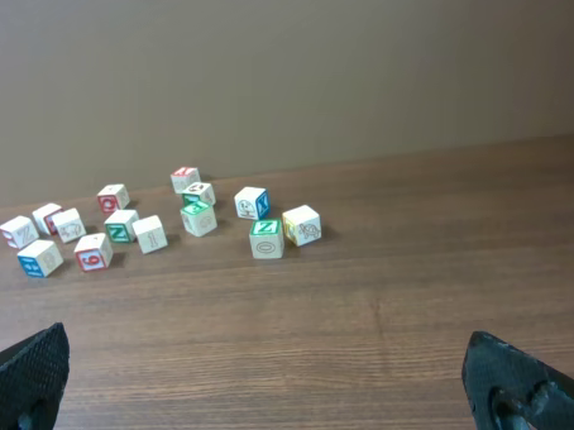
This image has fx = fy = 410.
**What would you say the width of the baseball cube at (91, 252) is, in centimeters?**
4cm

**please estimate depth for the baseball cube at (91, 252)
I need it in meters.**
0.45m

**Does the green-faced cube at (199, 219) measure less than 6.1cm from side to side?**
yes

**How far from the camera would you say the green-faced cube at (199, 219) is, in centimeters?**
49cm

